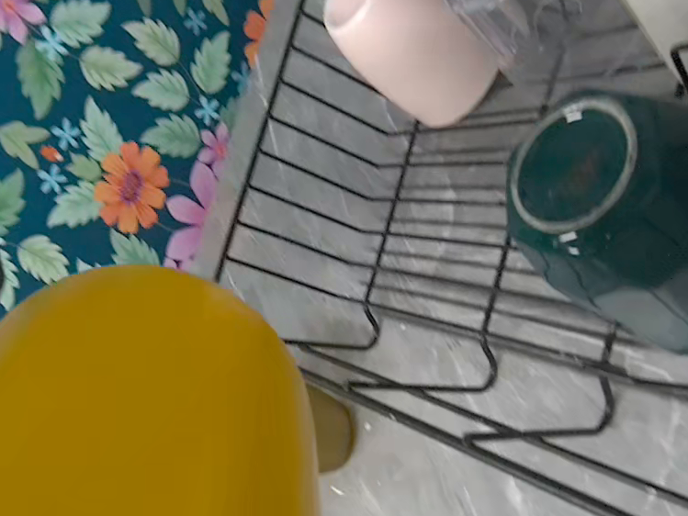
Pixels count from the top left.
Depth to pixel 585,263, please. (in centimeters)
about 22.8 cm

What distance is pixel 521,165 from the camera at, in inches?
about 9.7 in

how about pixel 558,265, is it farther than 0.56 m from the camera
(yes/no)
no

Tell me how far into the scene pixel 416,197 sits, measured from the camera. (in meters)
about 0.486 m

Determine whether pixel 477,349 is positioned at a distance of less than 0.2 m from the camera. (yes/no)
no

